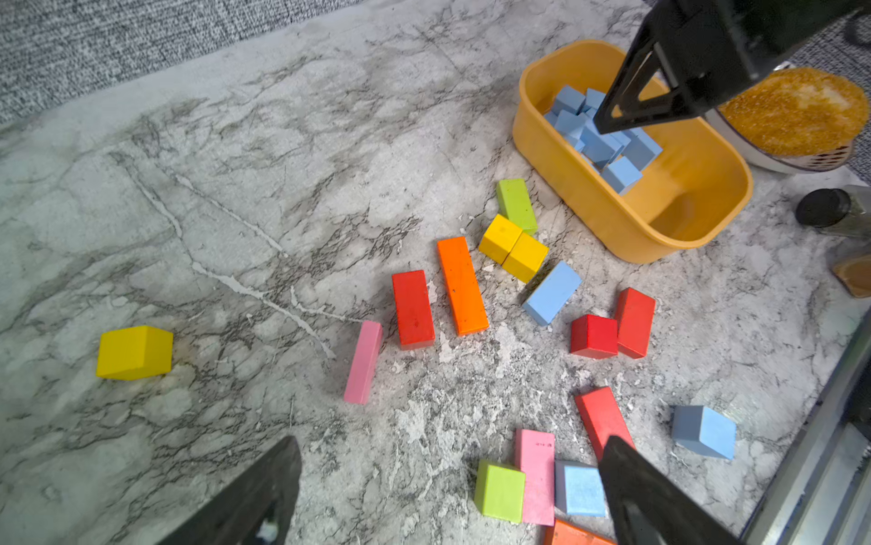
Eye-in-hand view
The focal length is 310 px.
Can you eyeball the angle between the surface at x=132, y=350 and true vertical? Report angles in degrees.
Approx. 87°.
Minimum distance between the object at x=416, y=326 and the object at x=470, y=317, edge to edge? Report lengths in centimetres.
Approx. 2.3 cm.
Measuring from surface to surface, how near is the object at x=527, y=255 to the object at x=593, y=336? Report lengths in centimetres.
Approx. 5.4 cm.
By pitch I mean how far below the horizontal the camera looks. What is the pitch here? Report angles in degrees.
Approx. 68°.
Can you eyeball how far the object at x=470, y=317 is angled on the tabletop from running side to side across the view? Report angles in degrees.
Approx. 77°.
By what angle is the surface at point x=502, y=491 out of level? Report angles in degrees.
Approx. 1°.
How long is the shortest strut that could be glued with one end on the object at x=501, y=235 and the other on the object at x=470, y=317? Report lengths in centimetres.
Approx. 1.5 cm.
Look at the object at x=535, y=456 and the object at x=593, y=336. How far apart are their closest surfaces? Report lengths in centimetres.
Approx. 6.9 cm.
